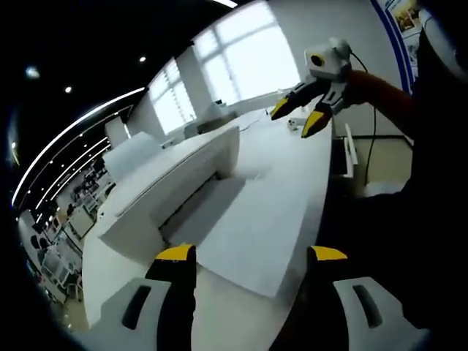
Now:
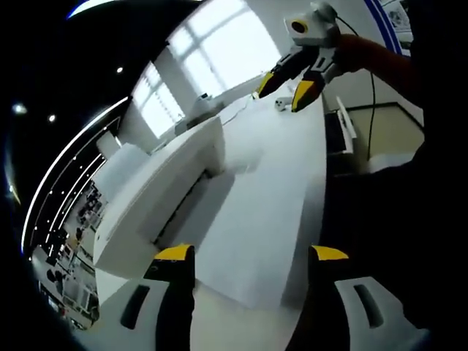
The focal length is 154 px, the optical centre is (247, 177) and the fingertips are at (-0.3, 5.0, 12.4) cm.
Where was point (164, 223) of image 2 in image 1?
[170, 214]
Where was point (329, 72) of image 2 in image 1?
[337, 106]
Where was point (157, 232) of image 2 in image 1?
[163, 221]
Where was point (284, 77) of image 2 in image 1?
[297, 104]
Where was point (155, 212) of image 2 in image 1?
[162, 206]
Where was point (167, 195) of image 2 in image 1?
[176, 191]
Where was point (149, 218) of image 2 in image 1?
[155, 210]
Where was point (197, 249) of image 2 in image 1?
[200, 244]
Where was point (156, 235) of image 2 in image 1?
[161, 223]
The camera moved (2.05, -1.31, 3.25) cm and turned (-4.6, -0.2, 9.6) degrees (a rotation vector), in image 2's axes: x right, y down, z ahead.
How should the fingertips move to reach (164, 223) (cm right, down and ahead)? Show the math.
Match in image 1: (170, 214)
Lens distortion: too large to triangulate
Estimated depth ≈ 30.5 cm
Right of the camera ≈ -19.0 cm
Down from the camera ≈ 10.6 cm
From the fingertips = (right, down, depth) − fingertips = (-19.0, 10.6, 30.5) − (-0.3, 5.0, 12.4) = (-18.7, 5.6, 18.1) cm
Between the fingers? no
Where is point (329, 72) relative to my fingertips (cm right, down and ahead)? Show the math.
Match in image 1: (337, 106)
Lens distortion: too large to triangulate
Estimated depth ≈ 14.5 cm
Right of the camera ≈ 10.6 cm
Down from the camera ≈ -13.6 cm
From the fingertips = (right, down, depth) − fingertips = (10.6, -13.6, 14.5) − (-0.3, 5.0, 12.4) = (10.9, -18.6, 2.1) cm
Between the fingers? no
